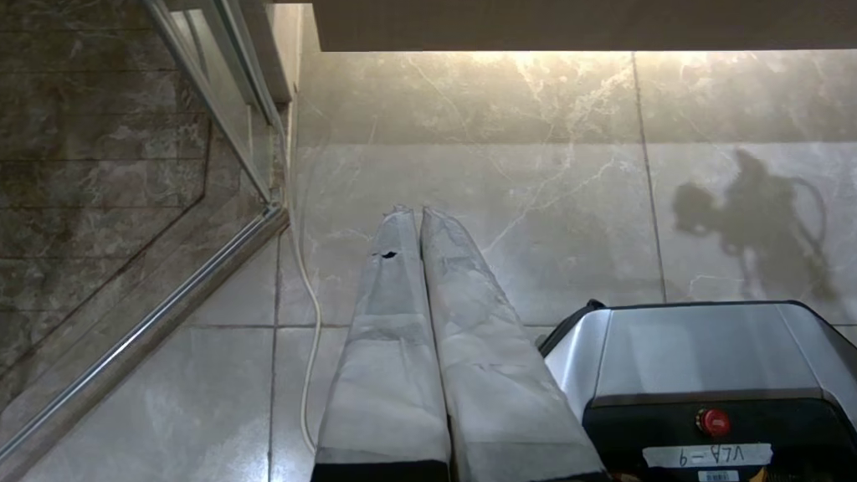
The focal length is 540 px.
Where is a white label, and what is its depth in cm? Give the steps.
Pixel: (694, 456)
Edges: (645, 458), (772, 453)
Size in pixels = √((772 - 645)² + (458 - 453)²) = 127 px
Physical size ≈ 12.6 cm
Depth = focal length × physical size / size in pixels = 540 × 12.6 / 127 = 53.6 cm
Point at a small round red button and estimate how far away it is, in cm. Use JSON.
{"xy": [713, 420], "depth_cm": 53.6}
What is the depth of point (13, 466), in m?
0.74
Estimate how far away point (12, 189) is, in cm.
84.1
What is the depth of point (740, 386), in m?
0.54
